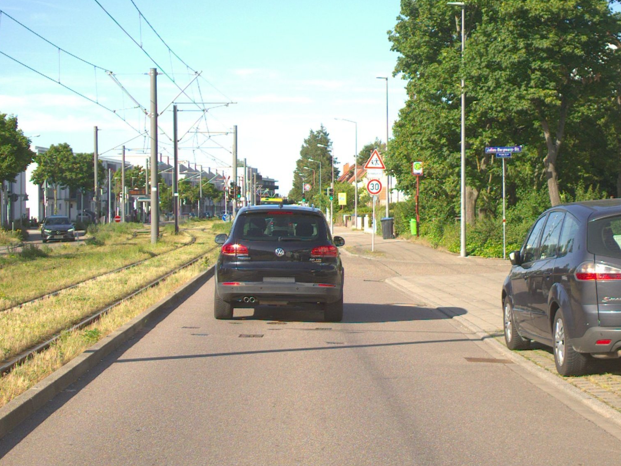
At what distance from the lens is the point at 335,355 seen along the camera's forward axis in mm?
15371

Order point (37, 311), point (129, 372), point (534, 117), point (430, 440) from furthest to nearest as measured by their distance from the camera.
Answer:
point (534, 117), point (37, 311), point (129, 372), point (430, 440)

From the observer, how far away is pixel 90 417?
10.6 meters

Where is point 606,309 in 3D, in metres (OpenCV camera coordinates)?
(2.60, 0.67, 12.46)

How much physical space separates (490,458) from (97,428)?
2818 millimetres

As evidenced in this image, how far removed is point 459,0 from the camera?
49.9 metres

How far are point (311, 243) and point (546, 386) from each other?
6.64 meters

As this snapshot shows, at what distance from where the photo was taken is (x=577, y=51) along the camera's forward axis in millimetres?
44864

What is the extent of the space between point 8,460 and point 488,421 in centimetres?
379

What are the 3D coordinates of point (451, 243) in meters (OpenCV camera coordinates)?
(5.30, 0.39, 53.43)

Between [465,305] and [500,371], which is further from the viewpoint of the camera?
[465,305]

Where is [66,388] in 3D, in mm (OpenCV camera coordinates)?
(-1992, 1263, 11546)

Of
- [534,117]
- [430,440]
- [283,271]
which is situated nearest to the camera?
[430,440]

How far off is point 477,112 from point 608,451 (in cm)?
3987

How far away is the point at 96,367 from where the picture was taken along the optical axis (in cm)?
1315

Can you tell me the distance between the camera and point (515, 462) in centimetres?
891

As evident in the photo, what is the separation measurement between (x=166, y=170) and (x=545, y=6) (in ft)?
62.1

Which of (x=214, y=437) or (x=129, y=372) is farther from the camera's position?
(x=129, y=372)

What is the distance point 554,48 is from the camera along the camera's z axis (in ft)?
152

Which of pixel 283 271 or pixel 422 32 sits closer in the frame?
pixel 283 271

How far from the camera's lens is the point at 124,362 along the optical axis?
1446 centimetres

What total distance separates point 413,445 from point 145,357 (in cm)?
580

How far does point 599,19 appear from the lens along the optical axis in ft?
155
